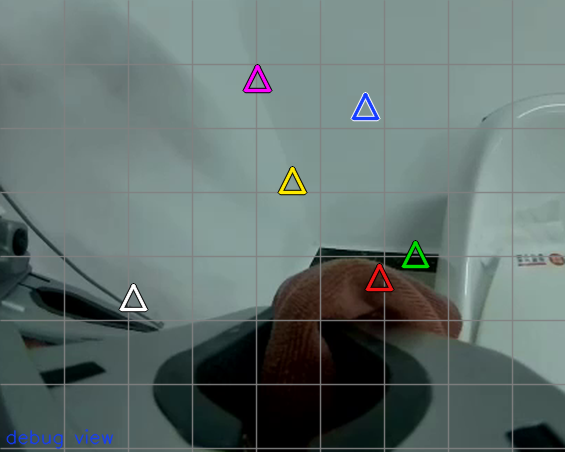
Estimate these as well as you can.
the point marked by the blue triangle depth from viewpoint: 48.5 cm.
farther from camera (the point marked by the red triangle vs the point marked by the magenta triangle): The point marked by the magenta triangle.
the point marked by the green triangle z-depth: 66.0 cm.
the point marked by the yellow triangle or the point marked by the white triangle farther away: The point marked by the yellow triangle.
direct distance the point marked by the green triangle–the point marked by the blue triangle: 52.9 cm.
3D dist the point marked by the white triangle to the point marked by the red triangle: 43.7 cm.
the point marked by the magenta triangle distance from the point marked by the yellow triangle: 38.0 cm.
